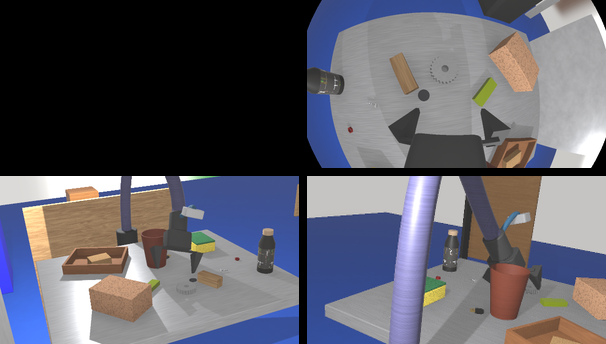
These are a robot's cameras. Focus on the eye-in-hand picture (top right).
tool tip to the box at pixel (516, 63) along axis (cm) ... 6
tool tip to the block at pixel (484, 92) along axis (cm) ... 5
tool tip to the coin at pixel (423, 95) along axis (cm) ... 2
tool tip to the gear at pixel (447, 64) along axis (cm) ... 6
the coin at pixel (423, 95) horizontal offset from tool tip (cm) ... left by 5
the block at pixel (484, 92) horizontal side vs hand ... right
